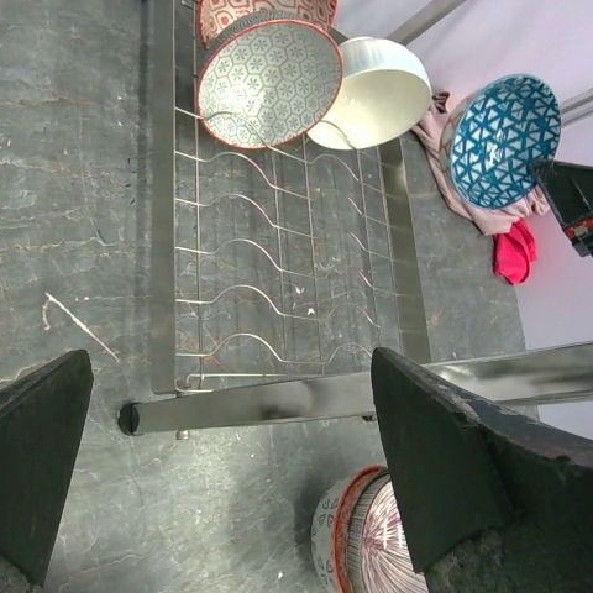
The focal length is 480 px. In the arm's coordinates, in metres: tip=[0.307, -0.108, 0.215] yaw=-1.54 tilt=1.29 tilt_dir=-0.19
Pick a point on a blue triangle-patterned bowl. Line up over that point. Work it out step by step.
Blue triangle-patterned bowl: pixel (504, 126)
Going straight down, the gripper lands at: (36, 412)
Gap right in the picture ≈ 0.321 m
Gap up in the picture ≈ 0.251 m
Picture right, in the arm's axes = (cos(yaw), sin(yaw)) = (cos(-1.54), sin(-1.54)) = (0.031, -1.000)
Picture up, in the arm's axes = (-sin(yaw), cos(yaw)) = (1.000, 0.031)
Move = gap right * picture right + gap up * picture up = 0.321 * (0.031, -1.000) + 0.251 * (1.000, 0.031) = (0.261, -0.313) m
Target = tip + move = (0.307, -0.108) + (0.261, -0.313) = (0.568, -0.421) m
Length of the move = sqrt(0.261^2 + (-0.313)^2) = 0.408 m
Lined up already (within 0.02 m)? 0.408 >= 0.02, so no
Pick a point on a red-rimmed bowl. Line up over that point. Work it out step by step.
Red-rimmed bowl: pixel (340, 500)
Going straight down, the gripper lands at: (36, 412)
Gap right in the picture ≈ 0.216 m
Gap up in the picture ≈ -0.060 m
Picture right, in the arm's axes = (cos(yaw), sin(yaw)) = (cos(-1.54), sin(-1.54)) = (0.031, -1.000)
Picture up, in the arm's axes = (-sin(yaw), cos(yaw)) = (1.000, 0.031)
Move = gap right * picture right + gap up * picture up = 0.216 * (0.031, -1.000) + (-0.060) * (1.000, 0.031) = (-0.053, -0.218) m
Target = tip + move = (0.307, -0.108) + (-0.053, -0.218) = (0.254, -0.326) m
Length of the move = sqrt((-0.053)^2 + (-0.218)^2) = 0.224 m
Lined up already (within 0.02 m)? 0.224 >= 0.02, so no
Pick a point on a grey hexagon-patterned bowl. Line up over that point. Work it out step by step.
Grey hexagon-patterned bowl: pixel (271, 74)
Going straight down, the gripper lands at: (36, 412)
Gap right in the picture ≈ 0.137 m
Gap up in the picture ≈ 0.284 m
Picture right, in the arm's axes = (cos(yaw), sin(yaw)) = (cos(-1.54), sin(-1.54)) = (0.031, -1.000)
Picture up, in the arm's axes = (-sin(yaw), cos(yaw)) = (1.000, 0.031)
Move = gap right * picture right + gap up * picture up = 0.137 * (0.031, -1.000) + 0.284 * (1.000, 0.031) = (0.288, -0.128) m
Target = tip + move = (0.307, -0.108) + (0.288, -0.128) = (0.595, -0.236) m
Length of the move = sqrt(0.288^2 + (-0.128)^2) = 0.315 m
Lined up already (within 0.02 m)? 0.315 >= 0.02, so no
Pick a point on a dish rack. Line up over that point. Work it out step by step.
Dish rack: pixel (284, 266)
Going straight down, the gripper lands at: (36, 412)
Gap right in the picture ≈ 0.215 m
Gap up in the picture ≈ 0.150 m
Picture right, in the arm's axes = (cos(yaw), sin(yaw)) = (cos(-1.54), sin(-1.54)) = (0.031, -1.000)
Picture up, in the arm's axes = (-sin(yaw), cos(yaw)) = (1.000, 0.031)
Move = gap right * picture right + gap up * picture up = 0.215 * (0.031, -1.000) + 0.150 * (1.000, 0.031) = (0.157, -0.210) m
Target = tip + move = (0.307, -0.108) + (0.157, -0.210) = (0.464, -0.318) m
Length of the move = sqrt(0.157^2 + (-0.210)^2) = 0.262 m
Lined up already (within 0.02 m)? 0.262 >= 0.02, so no
